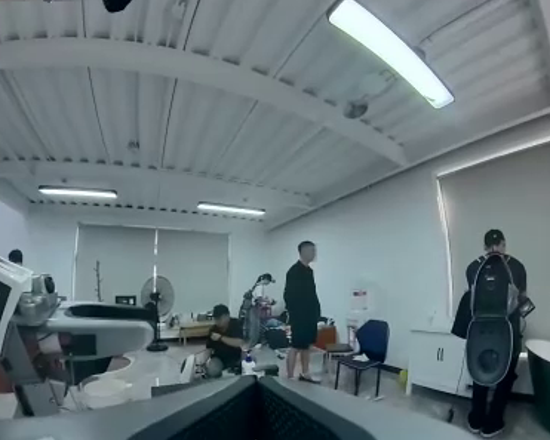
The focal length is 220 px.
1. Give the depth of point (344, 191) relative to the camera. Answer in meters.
3.55 m
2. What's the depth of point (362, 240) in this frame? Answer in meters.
3.29 m
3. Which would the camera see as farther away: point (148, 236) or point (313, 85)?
Point (148, 236)
